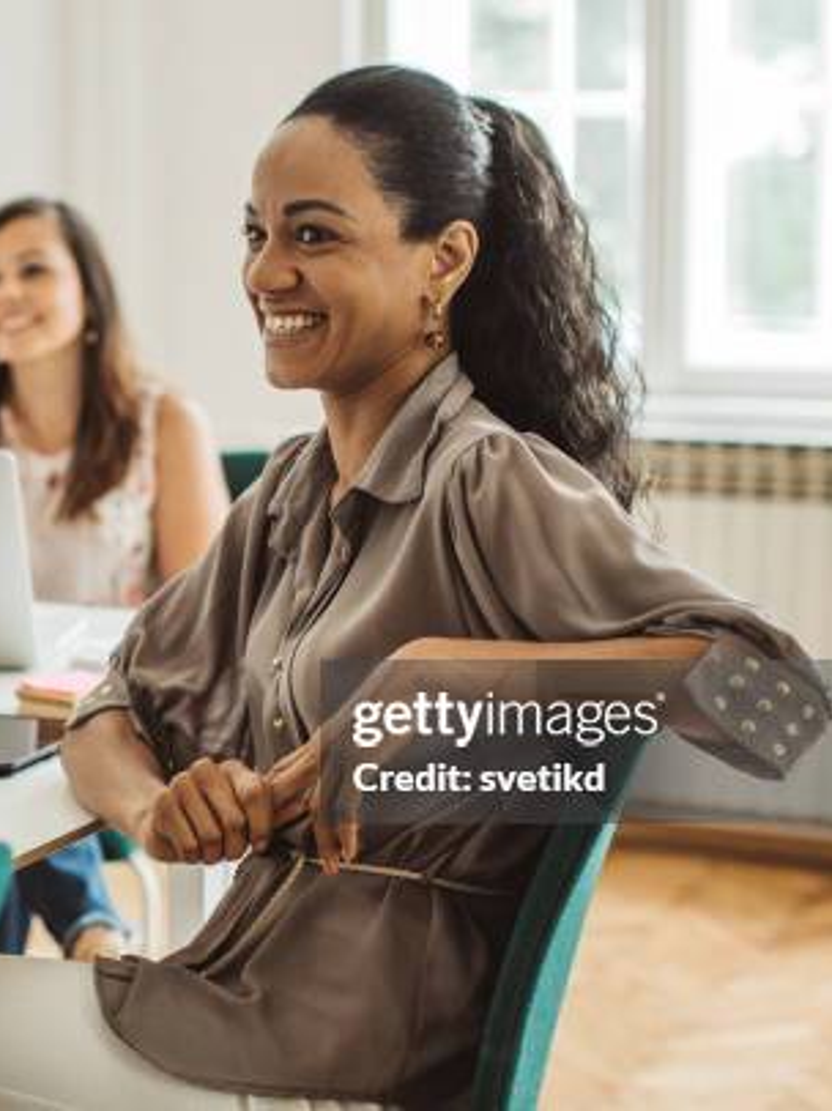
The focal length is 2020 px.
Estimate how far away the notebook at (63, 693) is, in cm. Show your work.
Opposite edges: (15, 688), (101, 681)
Physical span ≈ 8.4 cm
Span in pixels = sqrt((101 - 15)^2 + (688 - 681)^2) = 86 px
Distance from the camera = focal length * physical span / span in pixels = 2020 * 8.4 / 86 = 197.3 cm
